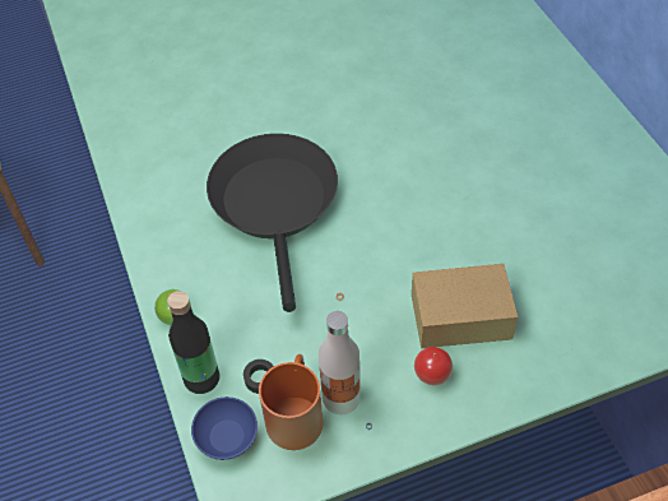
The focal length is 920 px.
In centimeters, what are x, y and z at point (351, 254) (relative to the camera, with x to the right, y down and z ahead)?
(3.0, 0.7, 161.8)

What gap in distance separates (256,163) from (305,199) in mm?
130

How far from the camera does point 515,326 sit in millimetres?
1477

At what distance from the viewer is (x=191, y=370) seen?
140.2cm

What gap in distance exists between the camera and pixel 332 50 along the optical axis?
1927mm

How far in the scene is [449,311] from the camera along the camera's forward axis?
1462mm

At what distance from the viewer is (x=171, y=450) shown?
2.397 meters

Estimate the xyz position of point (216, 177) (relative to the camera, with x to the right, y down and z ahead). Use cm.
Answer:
(-21.8, -13.4, 169.0)

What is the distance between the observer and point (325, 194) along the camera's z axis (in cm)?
168.6

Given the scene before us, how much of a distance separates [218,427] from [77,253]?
1.505 meters

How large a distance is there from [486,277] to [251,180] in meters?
0.488

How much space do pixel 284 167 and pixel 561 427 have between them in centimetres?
113.1

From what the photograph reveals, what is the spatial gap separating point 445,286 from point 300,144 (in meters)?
0.425

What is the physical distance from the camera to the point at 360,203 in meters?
1.684

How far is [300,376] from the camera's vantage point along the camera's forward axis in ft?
4.576

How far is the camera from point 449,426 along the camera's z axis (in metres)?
1.425

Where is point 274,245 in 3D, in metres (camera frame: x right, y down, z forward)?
(-0.102, -0.009, 1.583)
